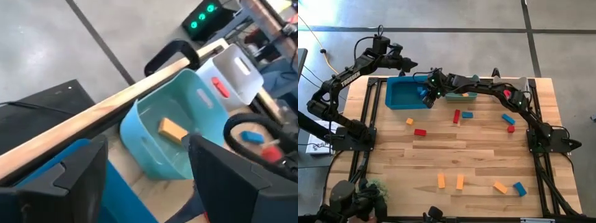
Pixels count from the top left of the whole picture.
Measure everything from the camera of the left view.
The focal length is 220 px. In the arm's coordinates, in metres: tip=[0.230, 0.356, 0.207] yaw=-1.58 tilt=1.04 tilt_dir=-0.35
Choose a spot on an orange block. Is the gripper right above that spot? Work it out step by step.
Orange block: at (172, 130)
Where the gripper would land: (52, 211)
Error right in the picture ~ 0.190 m
Error up in the picture ~ 0.154 m
Picture right, in the arm's axes = (cos(yaw), sin(yaw)) = (cos(-1.58), sin(-1.58)) = (-0.009, -1.000)
Picture up, in the arm's axes = (-sin(yaw), cos(yaw)) = (1.000, -0.009)
Move = error right * picture right + error up * picture up = 0.190 * (-0.009, -1.000) + 0.154 * (1.000, -0.009) = (0.152, -0.191) m
New position = tip + move = (0.230, 0.356) + (0.152, -0.191) = (0.382, 0.165) m
Length of the move = sqrt(0.152**2 + (-0.191)**2) = 0.244 m
Lined up (within 0.02 m)? 0.244 >= 0.02, so no
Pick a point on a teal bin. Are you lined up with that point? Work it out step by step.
Teal bin: at (159, 119)
Where the gripper would land: (52, 211)
Error right in the picture ~ 0.170 m
Error up in the picture ~ 0.180 m
Picture right, in the arm's axes = (cos(yaw), sin(yaw)) = (cos(-1.58), sin(-1.58)) = (-0.009, -1.000)
Picture up, in the arm's axes = (-sin(yaw), cos(yaw)) = (1.000, -0.009)
Move = error right * picture right + error up * picture up = 0.170 * (-0.009, -1.000) + 0.180 * (1.000, -0.009) = (0.178, -0.172) m
New position = tip + move = (0.230, 0.356) + (0.178, -0.172) = (0.408, 0.184) m
Length of the move = sqrt(0.178**2 + (-0.172)**2) = 0.248 m
Lined up (within 0.02 m)? 0.248 >= 0.02, so no
